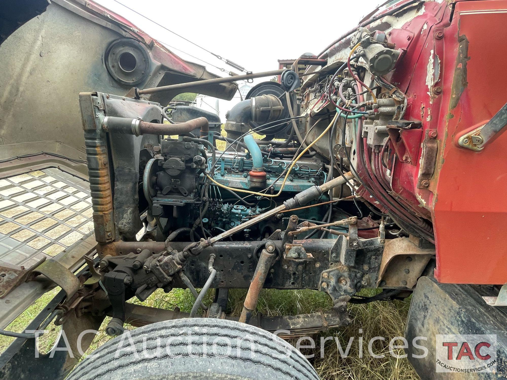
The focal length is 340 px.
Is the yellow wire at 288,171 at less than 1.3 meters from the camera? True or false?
false

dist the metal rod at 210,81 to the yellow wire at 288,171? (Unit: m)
0.94

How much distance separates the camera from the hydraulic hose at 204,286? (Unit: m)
1.48

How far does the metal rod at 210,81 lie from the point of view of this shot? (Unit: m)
2.48

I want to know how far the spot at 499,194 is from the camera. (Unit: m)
1.13

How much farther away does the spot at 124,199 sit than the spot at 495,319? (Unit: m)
0.45

